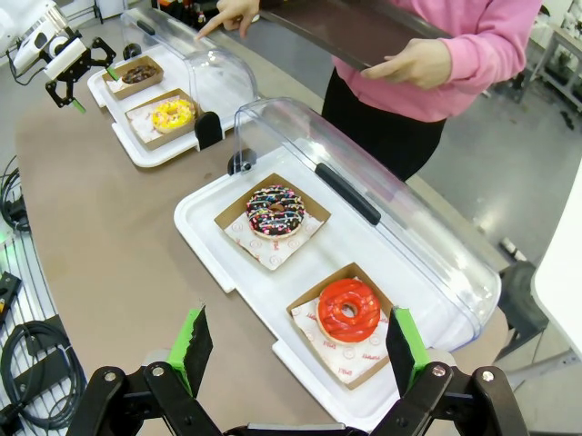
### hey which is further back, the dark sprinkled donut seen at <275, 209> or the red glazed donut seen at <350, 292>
The dark sprinkled donut.

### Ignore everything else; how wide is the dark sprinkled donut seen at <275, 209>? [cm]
9.2 cm.

